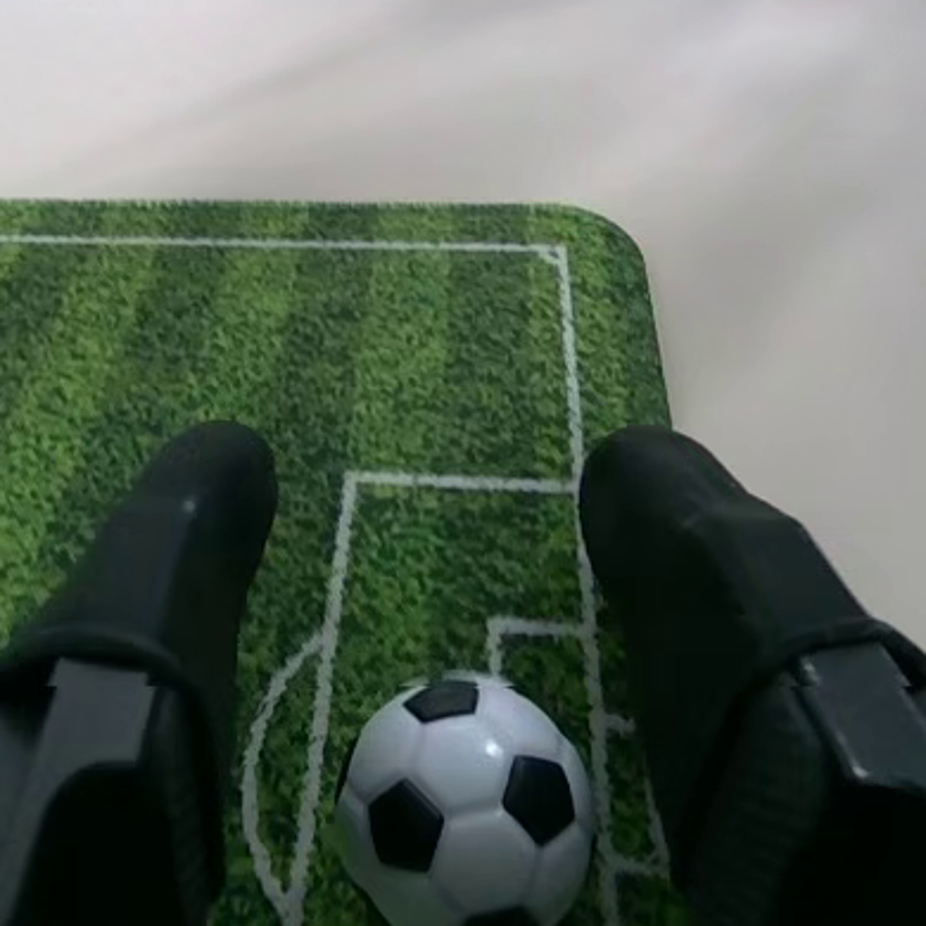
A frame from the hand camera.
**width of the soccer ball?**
2.4 centimetres

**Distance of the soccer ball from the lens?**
7.9 centimetres

